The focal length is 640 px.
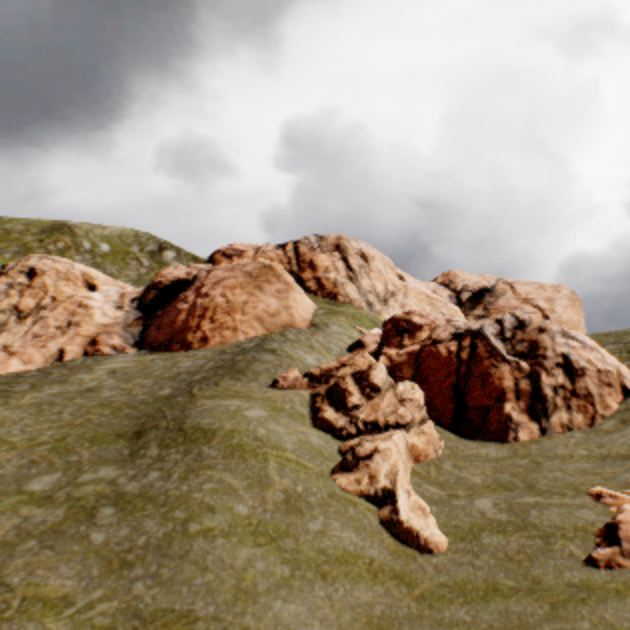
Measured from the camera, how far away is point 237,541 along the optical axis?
1669 cm

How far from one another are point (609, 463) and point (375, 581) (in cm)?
1120

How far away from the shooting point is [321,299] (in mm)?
56082

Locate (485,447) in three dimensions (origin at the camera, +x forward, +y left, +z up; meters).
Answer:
(25.12, -6.94, -5.35)

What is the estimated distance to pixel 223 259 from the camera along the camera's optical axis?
6433 centimetres

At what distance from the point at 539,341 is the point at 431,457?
8.78m

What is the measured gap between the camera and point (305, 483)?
63.2 feet

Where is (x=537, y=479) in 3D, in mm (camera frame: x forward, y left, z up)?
(21168, -7697, -5682)

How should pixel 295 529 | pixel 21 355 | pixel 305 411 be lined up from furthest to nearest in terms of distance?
pixel 21 355 > pixel 305 411 > pixel 295 529

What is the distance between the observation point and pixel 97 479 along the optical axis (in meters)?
19.8

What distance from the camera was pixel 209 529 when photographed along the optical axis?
1705 centimetres

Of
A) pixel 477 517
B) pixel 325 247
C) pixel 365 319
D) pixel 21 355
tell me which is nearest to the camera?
pixel 477 517

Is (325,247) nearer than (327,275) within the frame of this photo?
No

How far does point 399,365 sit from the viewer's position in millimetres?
30110

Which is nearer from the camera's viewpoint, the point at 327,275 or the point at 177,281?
the point at 177,281

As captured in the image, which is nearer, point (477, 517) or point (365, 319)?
point (477, 517)

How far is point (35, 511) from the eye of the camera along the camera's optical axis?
733 inches

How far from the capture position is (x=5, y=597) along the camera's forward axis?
50.6 ft

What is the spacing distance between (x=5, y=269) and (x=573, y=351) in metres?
36.1

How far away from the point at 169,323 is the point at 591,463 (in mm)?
23068

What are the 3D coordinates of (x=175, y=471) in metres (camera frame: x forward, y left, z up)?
(19.66, 3.76, -4.45)

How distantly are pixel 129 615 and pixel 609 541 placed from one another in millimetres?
11332

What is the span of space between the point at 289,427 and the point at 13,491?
7.82 metres
